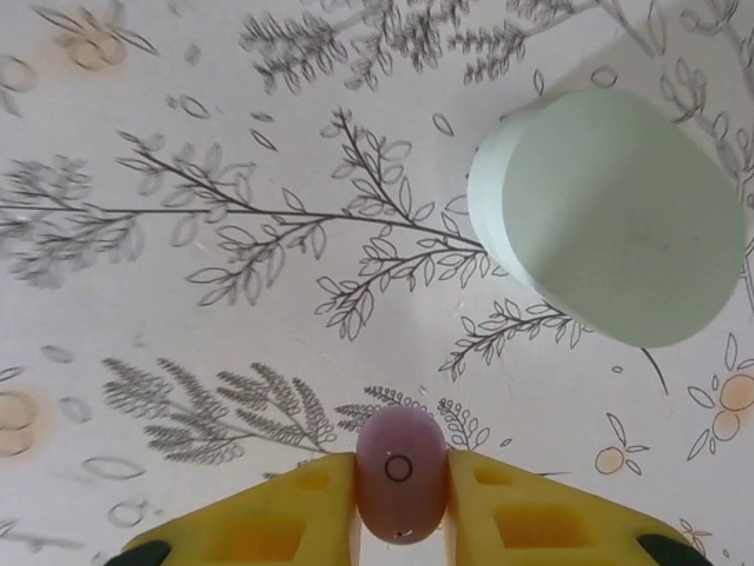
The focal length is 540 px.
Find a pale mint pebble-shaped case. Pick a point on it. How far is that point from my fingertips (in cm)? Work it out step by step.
Where the fingertips would meet: pixel (401, 479), depth ≈ 9.3 cm
Pale mint pebble-shaped case: pixel (613, 213), depth ≈ 9.9 cm
Ahead = object depth − fingertip depth = 9.9 − 9.3 = 0.6 cm
Right of the fingertips ≈ 3.9 cm
Down from the fingertips ≈ -4.7 cm
Straight-line distance = √(ahead² + right² + down²) = √(0.6² + 3.9² + (-4.7)²) = 6.1 cm
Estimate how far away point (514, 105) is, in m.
0.12
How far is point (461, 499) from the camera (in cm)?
7.3
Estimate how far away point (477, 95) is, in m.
0.12
